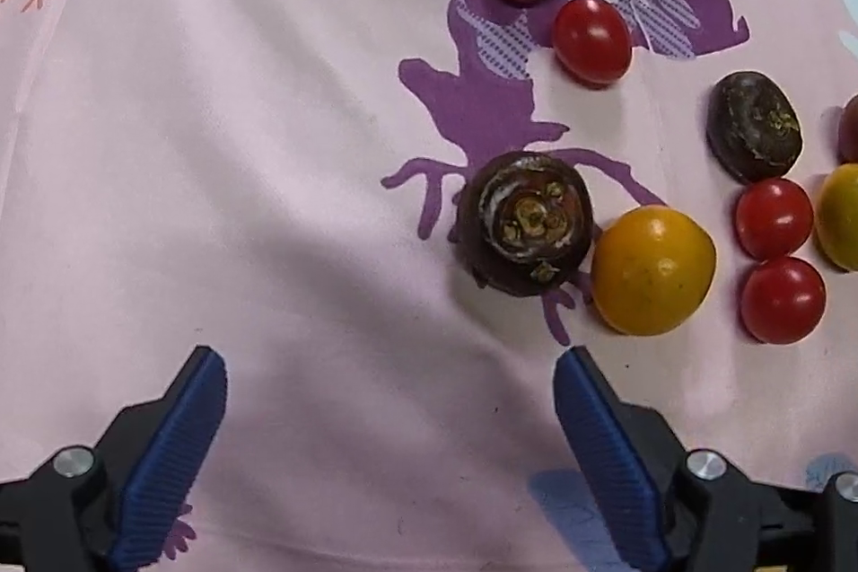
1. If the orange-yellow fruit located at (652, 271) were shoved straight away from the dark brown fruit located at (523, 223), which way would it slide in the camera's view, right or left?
right
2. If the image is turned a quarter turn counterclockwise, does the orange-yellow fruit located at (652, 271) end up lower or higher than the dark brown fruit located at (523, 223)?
higher
